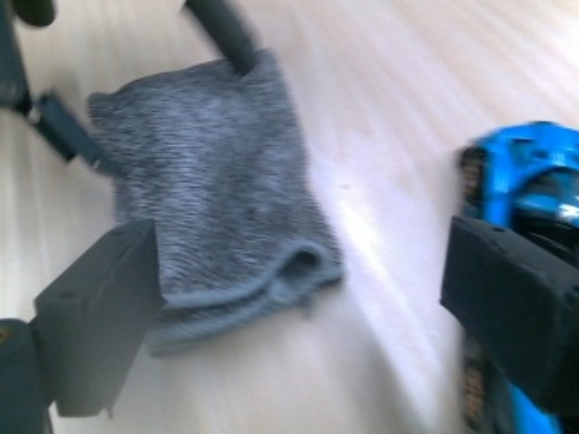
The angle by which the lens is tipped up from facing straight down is 29°.
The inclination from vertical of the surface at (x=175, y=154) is 55°.
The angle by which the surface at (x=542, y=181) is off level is 10°.
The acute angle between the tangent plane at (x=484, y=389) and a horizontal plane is 76°.
